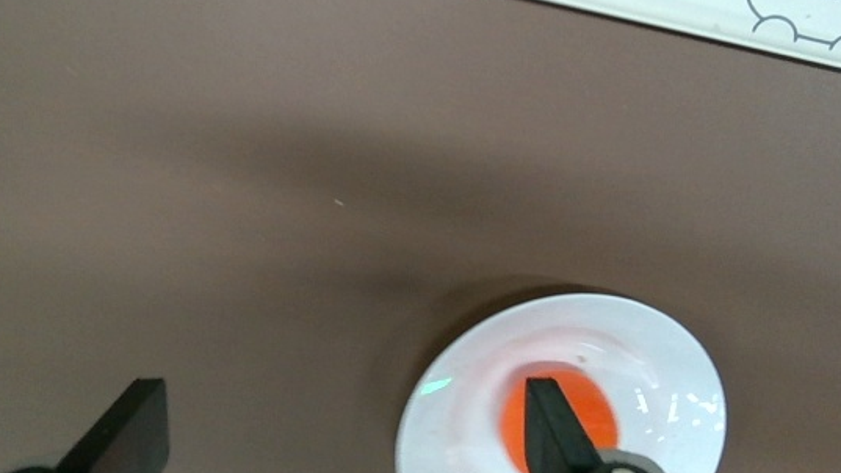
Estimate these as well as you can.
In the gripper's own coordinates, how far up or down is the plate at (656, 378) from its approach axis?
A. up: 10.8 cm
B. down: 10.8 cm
B
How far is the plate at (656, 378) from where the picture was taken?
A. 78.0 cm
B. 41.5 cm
B
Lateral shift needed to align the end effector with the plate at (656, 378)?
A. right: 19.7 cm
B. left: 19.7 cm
A
